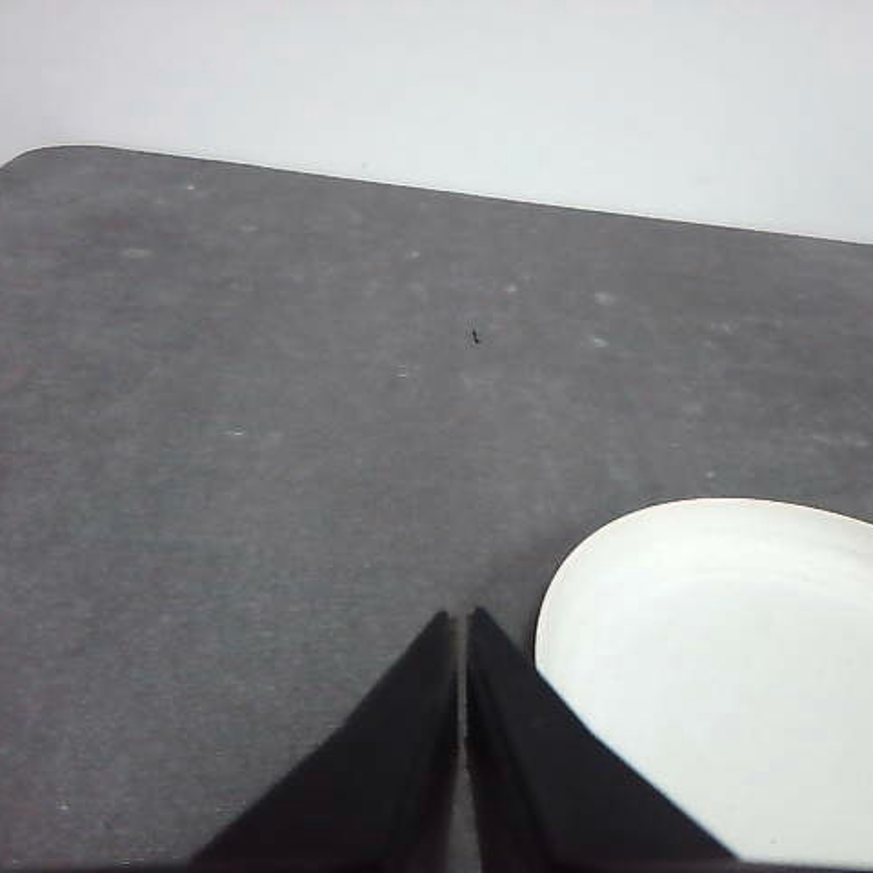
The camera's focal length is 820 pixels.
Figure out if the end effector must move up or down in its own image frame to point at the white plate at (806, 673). Down
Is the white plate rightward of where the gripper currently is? Yes
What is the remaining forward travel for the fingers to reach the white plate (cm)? Around 13.8cm
